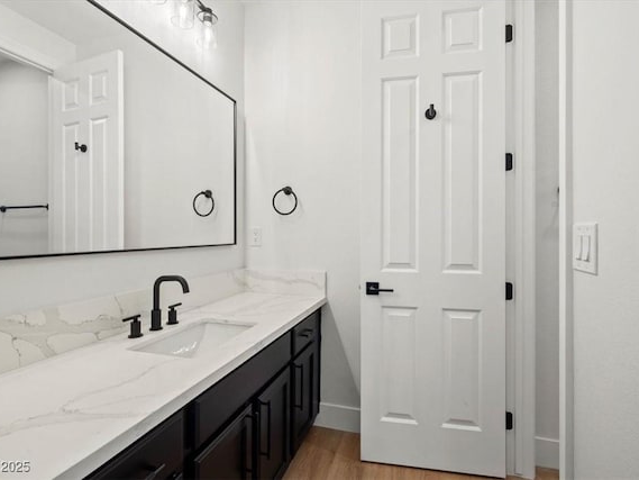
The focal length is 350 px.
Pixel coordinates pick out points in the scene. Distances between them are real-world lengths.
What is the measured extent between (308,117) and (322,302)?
3.85ft

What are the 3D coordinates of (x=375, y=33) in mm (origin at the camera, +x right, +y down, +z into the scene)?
(298, -1091, 1846)

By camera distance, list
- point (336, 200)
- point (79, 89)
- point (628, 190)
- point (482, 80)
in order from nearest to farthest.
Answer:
point (628, 190), point (79, 89), point (482, 80), point (336, 200)

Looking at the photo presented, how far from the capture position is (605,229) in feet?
2.43

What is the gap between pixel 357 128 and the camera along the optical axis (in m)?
2.16

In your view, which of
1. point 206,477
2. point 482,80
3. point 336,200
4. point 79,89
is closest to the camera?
point 206,477

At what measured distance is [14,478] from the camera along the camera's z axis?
1.86 ft

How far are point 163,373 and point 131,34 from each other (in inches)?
53.4

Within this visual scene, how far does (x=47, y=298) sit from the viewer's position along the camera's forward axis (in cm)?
114

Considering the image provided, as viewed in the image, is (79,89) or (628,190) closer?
(628,190)

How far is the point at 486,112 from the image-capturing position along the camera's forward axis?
174 cm

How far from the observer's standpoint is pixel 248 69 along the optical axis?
93.1 inches

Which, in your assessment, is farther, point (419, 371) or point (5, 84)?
point (419, 371)

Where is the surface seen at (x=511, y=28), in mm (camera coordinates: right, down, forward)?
(983, -1079, 1773)

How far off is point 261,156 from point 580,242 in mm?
1883

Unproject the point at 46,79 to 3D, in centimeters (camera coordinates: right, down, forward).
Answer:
(-87, -51, 113)

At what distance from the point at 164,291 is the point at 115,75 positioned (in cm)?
92

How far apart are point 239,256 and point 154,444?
1.56 metres

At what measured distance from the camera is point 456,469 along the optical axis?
1.79 metres

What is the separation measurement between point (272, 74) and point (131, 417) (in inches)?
84.5

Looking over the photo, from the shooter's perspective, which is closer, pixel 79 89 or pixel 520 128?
pixel 79 89

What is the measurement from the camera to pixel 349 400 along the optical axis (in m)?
2.20

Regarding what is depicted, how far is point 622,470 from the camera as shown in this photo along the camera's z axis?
65 cm
